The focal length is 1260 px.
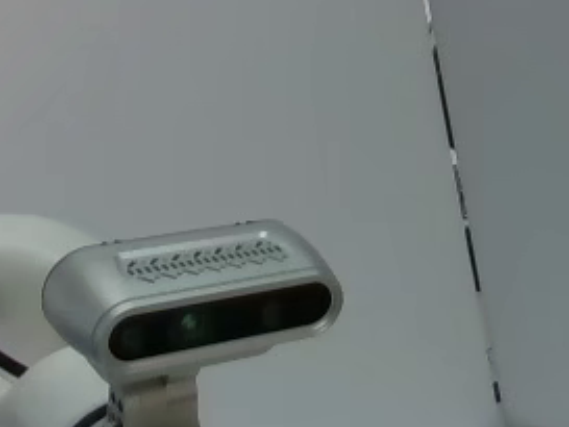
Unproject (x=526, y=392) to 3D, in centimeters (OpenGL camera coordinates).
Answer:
(19.7, -14.7, -101.8)

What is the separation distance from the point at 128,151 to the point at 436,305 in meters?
0.289

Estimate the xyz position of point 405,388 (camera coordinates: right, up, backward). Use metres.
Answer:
(0.100, -0.145, -1.034)

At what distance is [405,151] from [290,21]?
14.2 centimetres

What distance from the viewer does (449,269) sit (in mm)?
1050

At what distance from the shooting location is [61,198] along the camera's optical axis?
0.927m

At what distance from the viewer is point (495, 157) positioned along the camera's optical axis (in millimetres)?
994

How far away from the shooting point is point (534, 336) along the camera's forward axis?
99.2cm

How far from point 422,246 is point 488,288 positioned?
0.217ft

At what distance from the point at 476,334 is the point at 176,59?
34.0 centimetres

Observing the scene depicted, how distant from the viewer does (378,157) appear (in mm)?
1029

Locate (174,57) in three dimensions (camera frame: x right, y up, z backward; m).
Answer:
(-0.083, 0.118, -0.964)

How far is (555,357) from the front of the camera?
969 mm

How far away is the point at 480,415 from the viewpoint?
105.7 cm

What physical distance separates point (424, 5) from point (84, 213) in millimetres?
333

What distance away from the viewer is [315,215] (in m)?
1.006

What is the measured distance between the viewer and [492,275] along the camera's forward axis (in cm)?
103.2

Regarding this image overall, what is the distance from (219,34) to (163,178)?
0.120 metres
